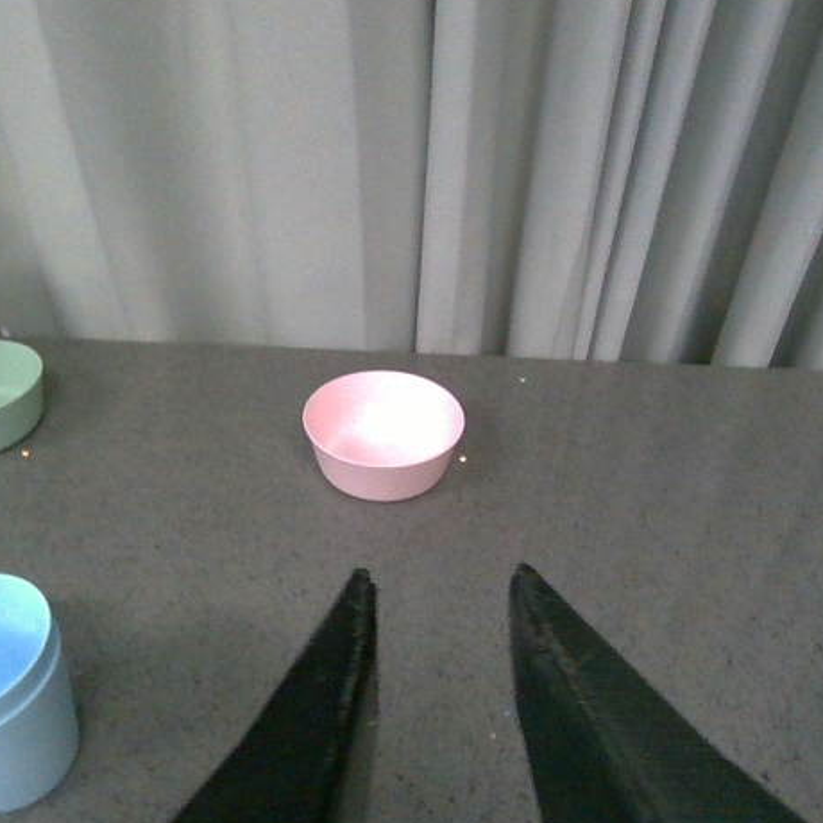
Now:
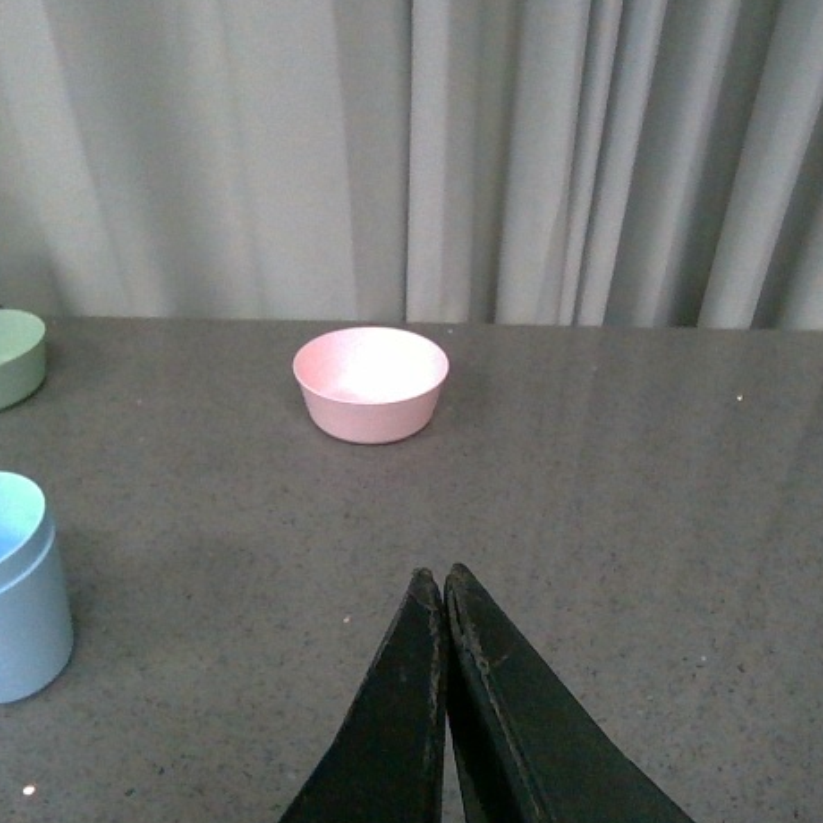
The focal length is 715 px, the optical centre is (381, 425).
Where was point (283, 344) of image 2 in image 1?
[289, 376]
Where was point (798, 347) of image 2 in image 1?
[818, 391]
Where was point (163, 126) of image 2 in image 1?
[166, 146]
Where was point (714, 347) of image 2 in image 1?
[733, 389]
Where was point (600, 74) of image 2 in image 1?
[631, 110]
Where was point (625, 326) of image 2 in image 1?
[642, 362]
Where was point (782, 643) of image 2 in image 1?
[807, 747]
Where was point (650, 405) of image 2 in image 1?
[668, 457]
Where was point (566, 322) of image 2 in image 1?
[581, 357]
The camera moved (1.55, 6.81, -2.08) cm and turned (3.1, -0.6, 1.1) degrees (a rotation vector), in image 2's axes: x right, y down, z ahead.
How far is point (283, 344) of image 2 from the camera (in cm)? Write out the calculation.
In image 1: (289, 376)
Lens distortion: small
With the camera's turn undone = (289, 376) rotated by (-3.1, 0.6, -1.1) degrees = (296, 416)
Parallax in y = 416 - 344 = 72 px
Pixels from centre = 416 - 425 = -9 px
Depth = (focal length * move down - pixels from centre * move ahead) / parallax = (715 * 6.81 - (-9) * (-2.08)) / 72 = (4869.15 - 18.72) / 72 = 4850.43 / 72 = 67.4 cm
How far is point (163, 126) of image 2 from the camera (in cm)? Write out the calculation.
In image 1: (166, 146)
Lens distortion: small
With the camera's turn undone = (166, 146) rotated by (-3.1, 0.6, -1.1) degrees = (173, 194)
Parallax in y = 194 - 126 = 68 px
Pixels from centre = 194 - 425 = -231 px
Depth = (focal length * move down - pixels from centre * move ahead) / parallax = (715 * 6.81 - (-231) * (-2.08)) / 68 = (4869.15 - 480.48) / 68 = 4388.67 / 68 = 64.5 cm
